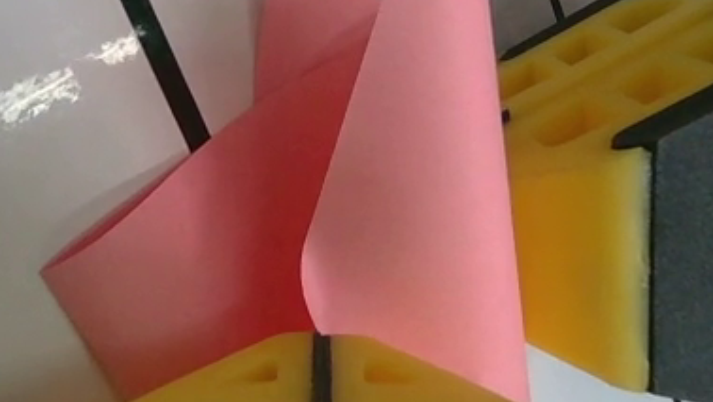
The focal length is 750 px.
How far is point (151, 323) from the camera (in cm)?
9.1
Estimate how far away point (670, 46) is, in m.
0.111
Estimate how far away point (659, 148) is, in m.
0.089
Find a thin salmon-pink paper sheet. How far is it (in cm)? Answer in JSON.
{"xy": [342, 210], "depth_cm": 9.3}
